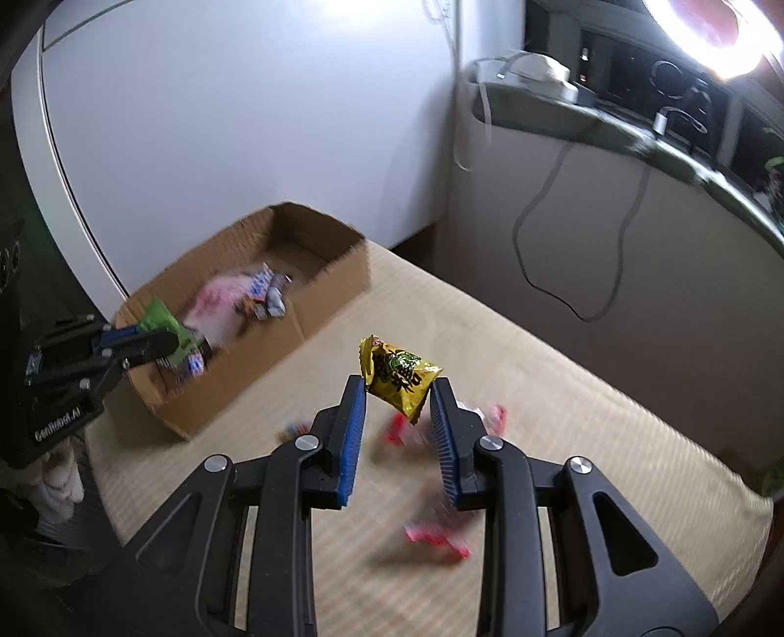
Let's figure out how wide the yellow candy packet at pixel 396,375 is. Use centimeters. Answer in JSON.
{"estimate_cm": 2.2}
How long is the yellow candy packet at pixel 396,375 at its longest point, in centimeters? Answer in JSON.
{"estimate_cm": 3.1}
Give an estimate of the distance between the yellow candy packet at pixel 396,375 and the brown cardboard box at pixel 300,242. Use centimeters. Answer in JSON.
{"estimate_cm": 30.6}
